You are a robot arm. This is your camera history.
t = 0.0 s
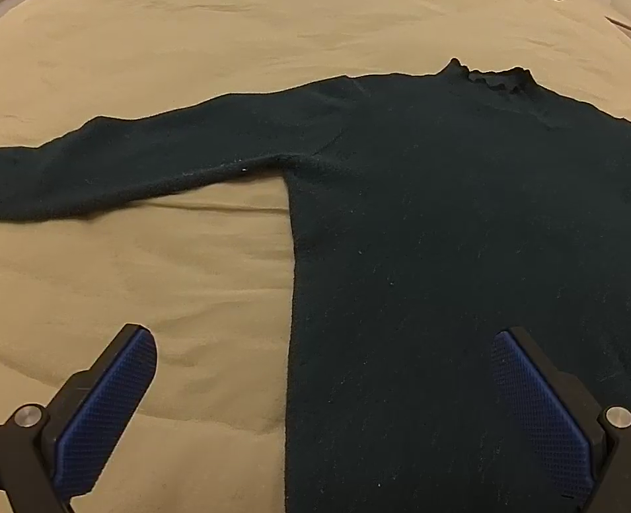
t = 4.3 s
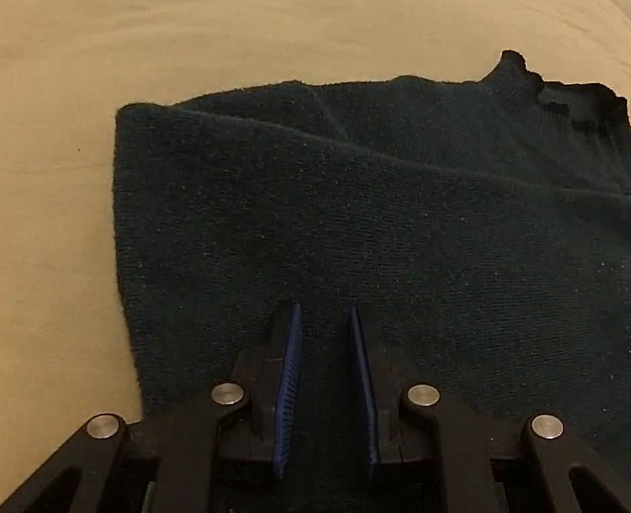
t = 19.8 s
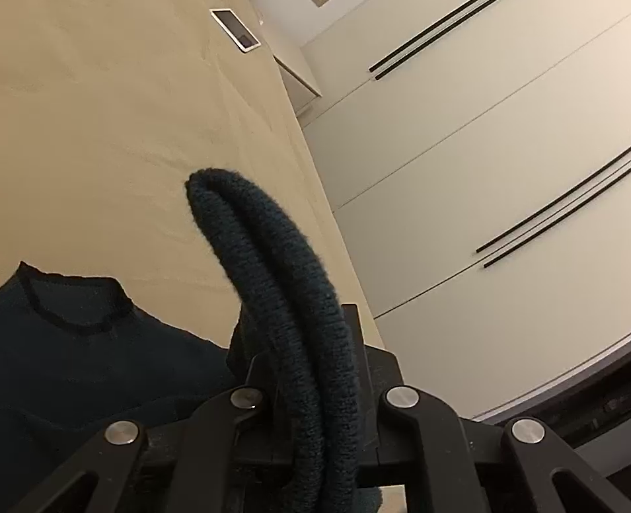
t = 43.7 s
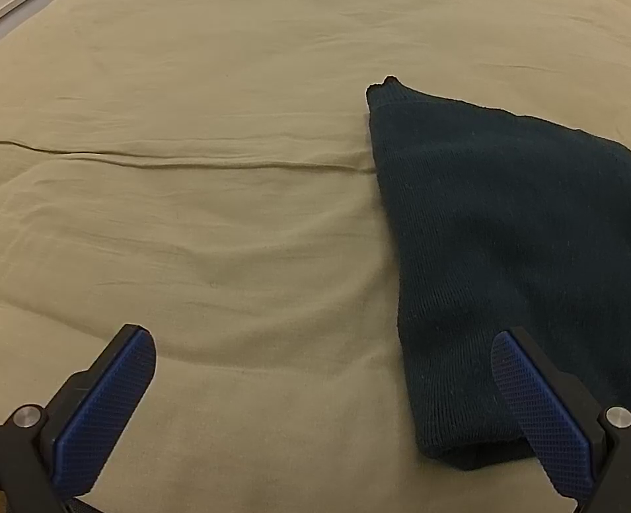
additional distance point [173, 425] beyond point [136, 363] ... 96 mm.
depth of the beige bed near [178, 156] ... 323 mm.
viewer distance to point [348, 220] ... 275 mm.
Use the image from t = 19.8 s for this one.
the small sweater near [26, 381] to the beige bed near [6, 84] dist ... 338 mm.
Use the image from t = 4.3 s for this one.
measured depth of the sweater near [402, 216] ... 154 mm.
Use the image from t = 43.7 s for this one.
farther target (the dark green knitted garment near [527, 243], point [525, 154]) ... Point [525, 154].
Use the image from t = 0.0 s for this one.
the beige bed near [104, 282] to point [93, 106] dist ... 268 mm.
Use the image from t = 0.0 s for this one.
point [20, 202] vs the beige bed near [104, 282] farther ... Point [20, 202].
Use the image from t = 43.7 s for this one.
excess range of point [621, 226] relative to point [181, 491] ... 37 mm.
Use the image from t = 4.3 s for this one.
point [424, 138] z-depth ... 185 mm.
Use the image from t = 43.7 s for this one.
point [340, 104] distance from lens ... 361 mm.
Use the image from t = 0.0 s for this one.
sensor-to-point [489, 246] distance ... 278 mm.
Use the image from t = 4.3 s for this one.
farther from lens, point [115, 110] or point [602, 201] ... Point [602, 201].
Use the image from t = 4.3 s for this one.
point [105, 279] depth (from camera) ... 115 mm.
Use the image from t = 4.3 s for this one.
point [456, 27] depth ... 267 mm.
